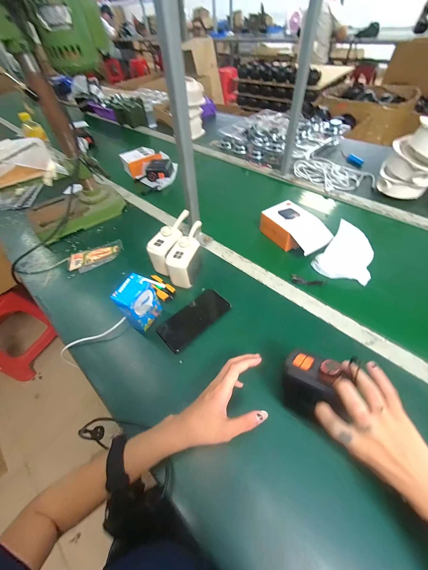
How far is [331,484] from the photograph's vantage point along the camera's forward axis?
346 mm

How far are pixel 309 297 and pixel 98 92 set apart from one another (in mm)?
1852

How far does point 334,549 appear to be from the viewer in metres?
0.311

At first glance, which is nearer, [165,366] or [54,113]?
[165,366]

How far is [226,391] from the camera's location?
304 mm

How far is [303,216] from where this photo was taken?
0.592 metres

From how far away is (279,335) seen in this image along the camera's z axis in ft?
1.508

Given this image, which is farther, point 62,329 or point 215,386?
point 62,329

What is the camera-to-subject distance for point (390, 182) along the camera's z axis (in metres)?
0.670

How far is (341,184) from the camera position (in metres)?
0.746

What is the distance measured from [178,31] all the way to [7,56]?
0.437m

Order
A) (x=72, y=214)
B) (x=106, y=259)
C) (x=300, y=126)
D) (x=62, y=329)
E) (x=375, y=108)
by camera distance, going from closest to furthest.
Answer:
(x=62, y=329) → (x=106, y=259) → (x=72, y=214) → (x=300, y=126) → (x=375, y=108)

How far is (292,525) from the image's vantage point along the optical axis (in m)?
0.341

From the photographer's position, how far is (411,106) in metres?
1.435

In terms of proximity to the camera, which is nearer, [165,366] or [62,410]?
[165,366]

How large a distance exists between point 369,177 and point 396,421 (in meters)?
0.826

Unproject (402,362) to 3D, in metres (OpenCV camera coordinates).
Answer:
(0.340, 0.140, 0.401)

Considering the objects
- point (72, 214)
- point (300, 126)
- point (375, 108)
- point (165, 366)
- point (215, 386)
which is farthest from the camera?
point (375, 108)

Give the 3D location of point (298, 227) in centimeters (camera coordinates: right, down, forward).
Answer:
(21.8, -14.9, 57.4)

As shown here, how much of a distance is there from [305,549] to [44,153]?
36.97 inches

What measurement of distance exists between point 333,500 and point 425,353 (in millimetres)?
426

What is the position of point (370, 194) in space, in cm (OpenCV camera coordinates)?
(53.4, -30.9, 76.1)

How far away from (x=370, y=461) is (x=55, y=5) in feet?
3.035
